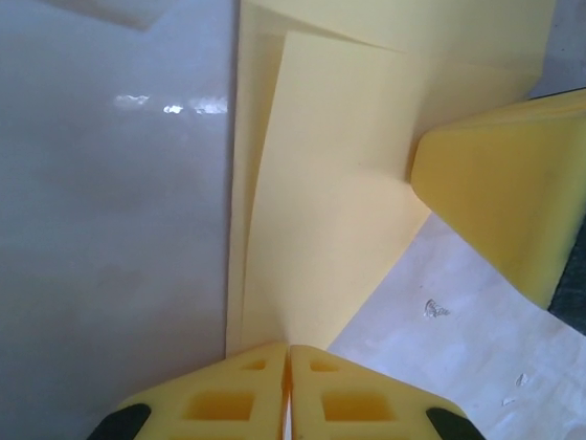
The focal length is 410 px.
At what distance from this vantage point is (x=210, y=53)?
67 mm

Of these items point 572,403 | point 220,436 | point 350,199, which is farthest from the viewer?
point 572,403

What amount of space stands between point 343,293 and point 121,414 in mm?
55

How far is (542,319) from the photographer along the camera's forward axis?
0.543 ft

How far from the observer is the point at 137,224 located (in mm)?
68

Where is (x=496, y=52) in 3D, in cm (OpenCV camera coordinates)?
(5.3, -4.4, 10.7)

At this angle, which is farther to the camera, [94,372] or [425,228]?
[425,228]

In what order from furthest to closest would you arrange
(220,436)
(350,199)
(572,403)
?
1. (572,403)
2. (350,199)
3. (220,436)

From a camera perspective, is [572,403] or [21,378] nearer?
[21,378]

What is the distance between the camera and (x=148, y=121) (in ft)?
0.213

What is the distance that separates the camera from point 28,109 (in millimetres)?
56

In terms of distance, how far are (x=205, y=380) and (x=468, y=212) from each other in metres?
0.058

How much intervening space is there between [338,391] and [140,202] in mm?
46

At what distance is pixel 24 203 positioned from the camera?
2.31 inches

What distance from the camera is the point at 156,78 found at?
64 millimetres

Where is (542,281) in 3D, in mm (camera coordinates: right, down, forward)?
(40, 10, 66)

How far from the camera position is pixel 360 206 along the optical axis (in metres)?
0.095

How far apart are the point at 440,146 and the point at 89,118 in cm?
6.9

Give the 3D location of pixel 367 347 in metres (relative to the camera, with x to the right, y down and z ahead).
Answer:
(0.020, 0.034, 0.110)

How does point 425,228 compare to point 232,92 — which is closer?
point 232,92

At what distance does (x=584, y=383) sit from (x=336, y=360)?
0.667 ft

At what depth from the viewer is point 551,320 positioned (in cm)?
17.1

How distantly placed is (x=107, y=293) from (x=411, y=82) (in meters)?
0.077
